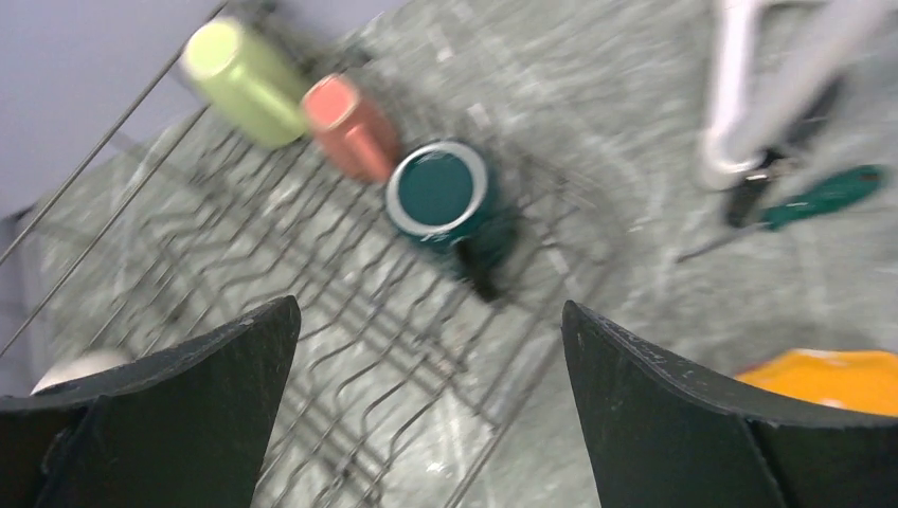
Measured from the camera, the dish rack is 47.3 cm away.
The breadth of the dark teal mug is about 7.4 cm.
The 3D distance between the green-handled screwdriver @ [852, 184] and the dish rack @ [210, 224] comes to 56.5 cm.
The estimated depth of the green-handled screwdriver from the camera is 33.6 cm.
From where the picture was taken, the dark teal mug is about 31.5 cm away.
